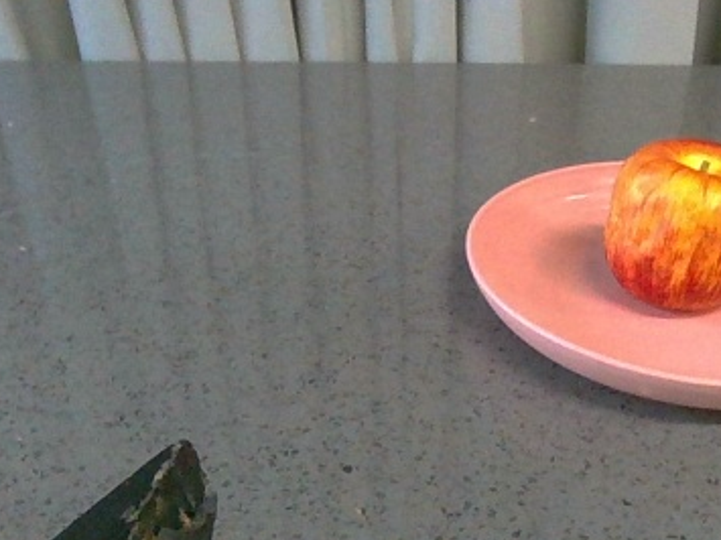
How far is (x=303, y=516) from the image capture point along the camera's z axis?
0.250 m

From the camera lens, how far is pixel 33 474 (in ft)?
0.909

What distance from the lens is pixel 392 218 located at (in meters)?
0.441

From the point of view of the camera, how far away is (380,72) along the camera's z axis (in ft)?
2.309

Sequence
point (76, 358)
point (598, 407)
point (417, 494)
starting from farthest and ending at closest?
point (76, 358) > point (598, 407) > point (417, 494)

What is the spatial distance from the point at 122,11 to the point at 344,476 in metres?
0.592

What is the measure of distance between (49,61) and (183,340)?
52.2cm

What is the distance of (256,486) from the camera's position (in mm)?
264

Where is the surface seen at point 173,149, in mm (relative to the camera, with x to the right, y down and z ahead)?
(-122, -80, 554)

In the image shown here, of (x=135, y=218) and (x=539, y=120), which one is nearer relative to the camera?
(x=135, y=218)

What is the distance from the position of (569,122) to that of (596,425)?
343mm

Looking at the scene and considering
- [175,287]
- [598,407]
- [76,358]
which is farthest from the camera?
[175,287]

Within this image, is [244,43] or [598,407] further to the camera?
[244,43]

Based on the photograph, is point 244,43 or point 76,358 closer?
point 76,358

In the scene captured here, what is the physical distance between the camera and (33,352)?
1.124 feet

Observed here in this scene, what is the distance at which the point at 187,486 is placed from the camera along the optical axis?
0.092m

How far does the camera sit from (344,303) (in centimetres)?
36.2

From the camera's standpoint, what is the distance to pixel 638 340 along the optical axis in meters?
0.316

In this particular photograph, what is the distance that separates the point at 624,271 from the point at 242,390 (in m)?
0.158

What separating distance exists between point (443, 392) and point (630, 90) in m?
0.429

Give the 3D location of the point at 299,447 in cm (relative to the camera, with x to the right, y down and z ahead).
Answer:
(-2.0, 6.0, 27.9)

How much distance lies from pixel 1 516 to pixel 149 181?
27.5 centimetres

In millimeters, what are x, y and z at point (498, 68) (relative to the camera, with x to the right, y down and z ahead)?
(122, -177, 705)
